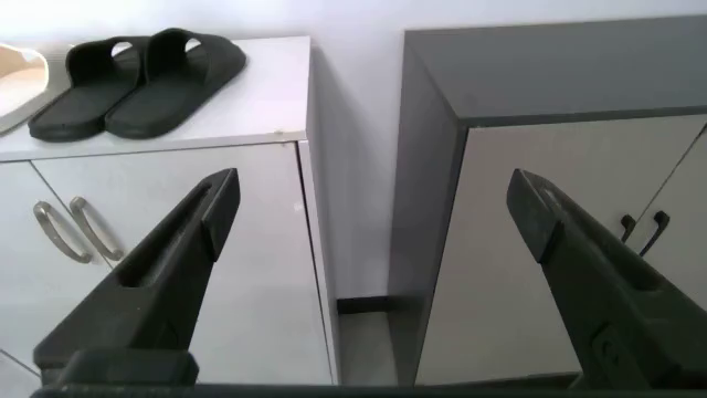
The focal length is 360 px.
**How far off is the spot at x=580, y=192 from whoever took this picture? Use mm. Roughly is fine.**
487

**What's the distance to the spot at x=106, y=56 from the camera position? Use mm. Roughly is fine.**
487

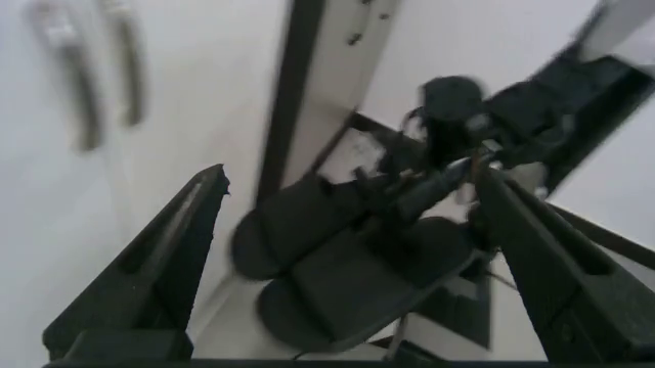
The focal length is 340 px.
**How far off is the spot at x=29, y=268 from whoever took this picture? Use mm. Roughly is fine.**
207

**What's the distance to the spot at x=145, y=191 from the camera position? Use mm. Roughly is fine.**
287

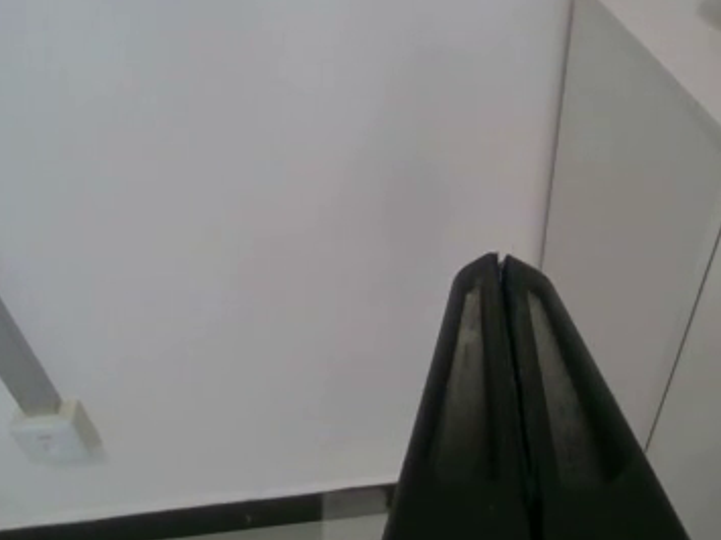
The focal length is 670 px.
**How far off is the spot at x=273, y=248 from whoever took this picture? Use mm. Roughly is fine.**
653

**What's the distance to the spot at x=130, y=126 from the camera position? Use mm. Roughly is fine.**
576

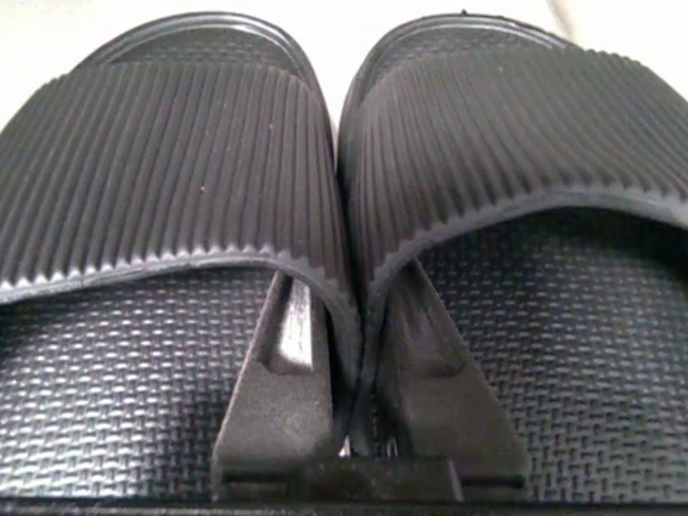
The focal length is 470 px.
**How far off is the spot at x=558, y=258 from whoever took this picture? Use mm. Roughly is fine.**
164

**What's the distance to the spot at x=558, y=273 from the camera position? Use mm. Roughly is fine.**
161

